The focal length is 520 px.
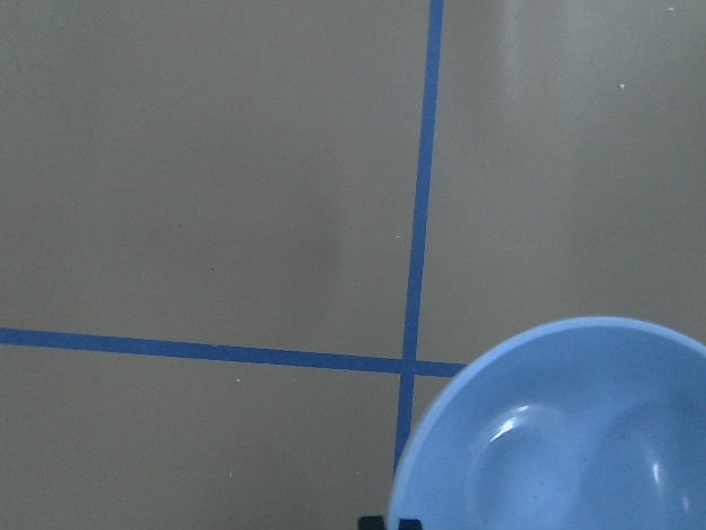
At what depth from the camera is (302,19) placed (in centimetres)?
37.4

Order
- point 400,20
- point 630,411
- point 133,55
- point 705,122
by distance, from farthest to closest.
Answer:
point 705,122 > point 400,20 > point 133,55 > point 630,411

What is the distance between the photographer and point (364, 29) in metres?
0.380

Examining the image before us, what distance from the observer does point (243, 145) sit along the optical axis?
0.360 meters

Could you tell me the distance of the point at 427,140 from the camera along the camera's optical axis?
1.250 feet

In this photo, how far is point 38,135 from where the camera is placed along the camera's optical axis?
34.1cm

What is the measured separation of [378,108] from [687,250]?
265mm

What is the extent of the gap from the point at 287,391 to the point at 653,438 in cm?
22.2

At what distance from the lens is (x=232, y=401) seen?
346 mm

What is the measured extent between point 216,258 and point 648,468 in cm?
26.9

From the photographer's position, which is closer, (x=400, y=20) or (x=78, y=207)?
(x=78, y=207)

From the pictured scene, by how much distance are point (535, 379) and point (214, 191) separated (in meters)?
0.245

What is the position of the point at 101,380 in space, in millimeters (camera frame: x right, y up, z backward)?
(-162, -75, -335)

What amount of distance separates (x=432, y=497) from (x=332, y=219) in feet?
0.702

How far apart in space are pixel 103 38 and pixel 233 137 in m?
0.108

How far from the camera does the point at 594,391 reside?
0.199m

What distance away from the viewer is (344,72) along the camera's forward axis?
375 millimetres

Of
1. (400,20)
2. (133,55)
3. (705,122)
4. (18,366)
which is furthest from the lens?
(705,122)

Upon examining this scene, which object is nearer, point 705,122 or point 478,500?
point 478,500

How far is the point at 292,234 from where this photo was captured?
361mm

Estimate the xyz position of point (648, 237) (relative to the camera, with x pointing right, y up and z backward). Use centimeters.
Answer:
(22.7, 2.1, -40.2)

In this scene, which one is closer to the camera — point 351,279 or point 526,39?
point 351,279

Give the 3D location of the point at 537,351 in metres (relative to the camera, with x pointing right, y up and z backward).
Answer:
(0.069, -0.032, -0.195)
